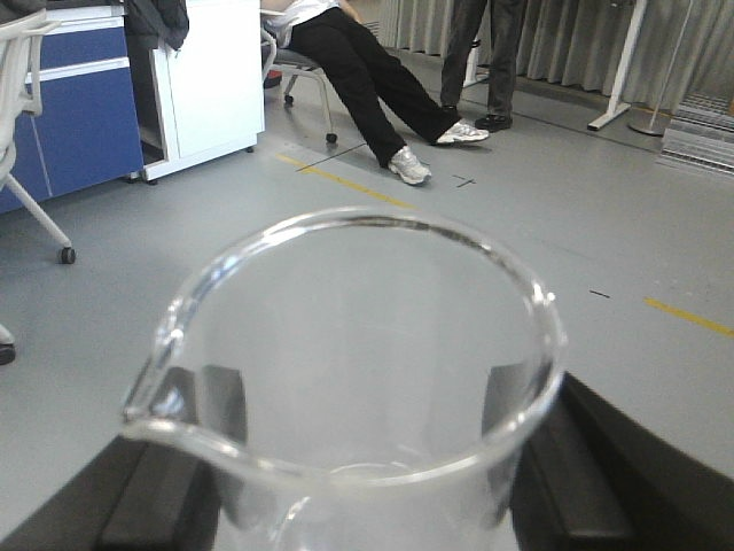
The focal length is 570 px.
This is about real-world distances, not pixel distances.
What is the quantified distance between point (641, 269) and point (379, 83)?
1631 millimetres

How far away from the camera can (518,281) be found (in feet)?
0.366

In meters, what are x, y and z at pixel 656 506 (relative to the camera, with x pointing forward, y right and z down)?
(0.073, 0.037, 0.032)

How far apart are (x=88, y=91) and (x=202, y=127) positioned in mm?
547

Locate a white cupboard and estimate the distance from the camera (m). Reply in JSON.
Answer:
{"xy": [212, 69], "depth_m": 2.479}

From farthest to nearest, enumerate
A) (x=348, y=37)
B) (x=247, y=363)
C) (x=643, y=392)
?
1. (x=348, y=37)
2. (x=643, y=392)
3. (x=247, y=363)

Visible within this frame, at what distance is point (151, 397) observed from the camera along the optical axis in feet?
0.288

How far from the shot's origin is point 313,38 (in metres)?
2.817

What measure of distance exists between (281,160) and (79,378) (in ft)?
5.223

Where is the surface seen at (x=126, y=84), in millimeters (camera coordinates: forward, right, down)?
(2206, -924, -670)

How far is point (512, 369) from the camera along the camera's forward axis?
0.354 feet

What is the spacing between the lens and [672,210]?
102.82 inches

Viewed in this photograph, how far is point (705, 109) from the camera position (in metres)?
3.328

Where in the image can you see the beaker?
[357, 380]

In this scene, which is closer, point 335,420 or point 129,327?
point 335,420

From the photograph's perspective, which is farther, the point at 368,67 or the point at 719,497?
the point at 368,67

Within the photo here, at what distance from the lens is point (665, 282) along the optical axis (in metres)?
2.082

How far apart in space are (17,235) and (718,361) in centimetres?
237.7

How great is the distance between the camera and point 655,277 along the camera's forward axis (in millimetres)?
2109
